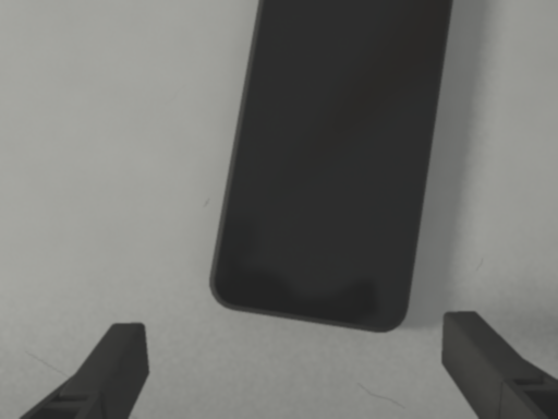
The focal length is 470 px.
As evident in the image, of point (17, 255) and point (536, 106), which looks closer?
point (17, 255)

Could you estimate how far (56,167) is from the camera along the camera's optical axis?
163mm

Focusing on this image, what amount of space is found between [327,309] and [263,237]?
33 mm

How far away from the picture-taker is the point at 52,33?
166 millimetres

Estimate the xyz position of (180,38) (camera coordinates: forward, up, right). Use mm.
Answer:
(170, 61, -35)

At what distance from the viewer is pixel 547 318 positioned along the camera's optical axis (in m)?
0.18

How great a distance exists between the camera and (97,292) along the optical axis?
0.16 m

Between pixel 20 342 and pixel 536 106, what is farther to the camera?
pixel 536 106

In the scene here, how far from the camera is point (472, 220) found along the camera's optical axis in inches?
6.92

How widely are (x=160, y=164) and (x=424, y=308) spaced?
108 mm

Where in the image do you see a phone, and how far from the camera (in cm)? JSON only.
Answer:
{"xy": [331, 160], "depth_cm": 16.4}

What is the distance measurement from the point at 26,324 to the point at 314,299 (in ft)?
0.32

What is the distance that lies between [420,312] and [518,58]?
0.10 m

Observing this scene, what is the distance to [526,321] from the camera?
0.18 m

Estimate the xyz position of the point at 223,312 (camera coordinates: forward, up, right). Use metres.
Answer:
(0.165, -0.036, -0.019)

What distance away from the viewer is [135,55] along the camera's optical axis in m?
0.17

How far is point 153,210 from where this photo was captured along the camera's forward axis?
165mm

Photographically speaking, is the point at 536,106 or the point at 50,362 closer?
the point at 50,362
